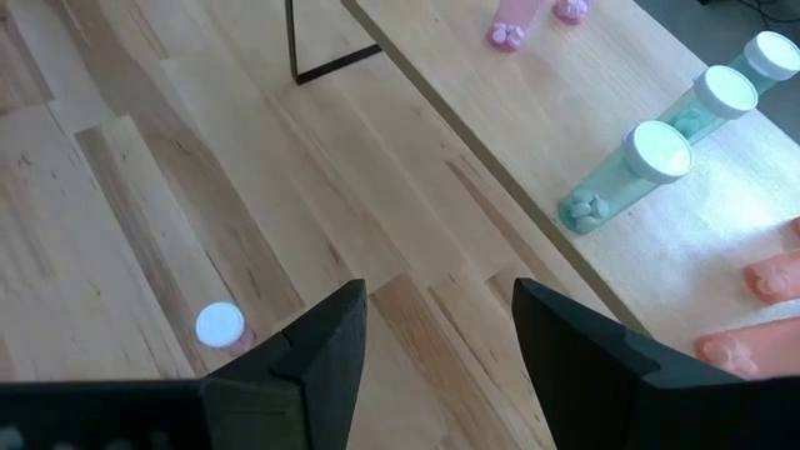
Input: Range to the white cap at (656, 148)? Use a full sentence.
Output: Seen from the camera, the white cap at (656, 148) lies at a depth of 15.6 centimeters.
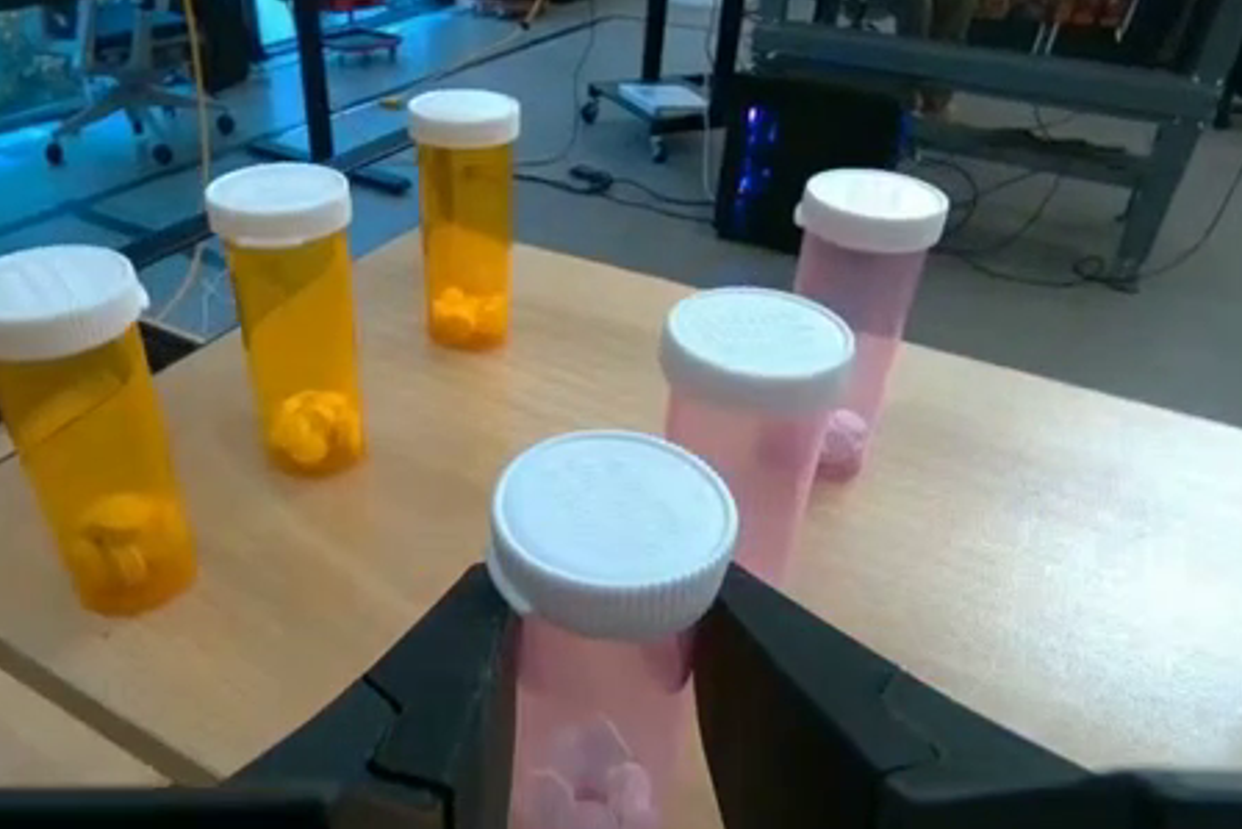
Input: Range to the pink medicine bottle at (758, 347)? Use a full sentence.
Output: Seen from the camera, the pink medicine bottle at (758, 347) lies at a depth of 12.6 centimeters.
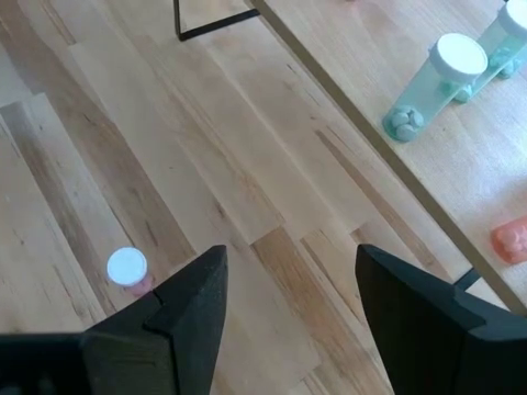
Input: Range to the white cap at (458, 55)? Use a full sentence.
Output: Seen from the camera, the white cap at (458, 55) lies at a depth of 16.6 centimeters.
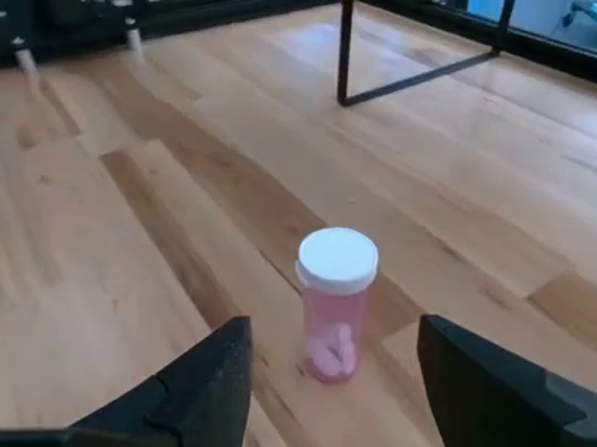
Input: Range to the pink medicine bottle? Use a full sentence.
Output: Seen from the camera, the pink medicine bottle lies at a depth of 15.0 centimeters.
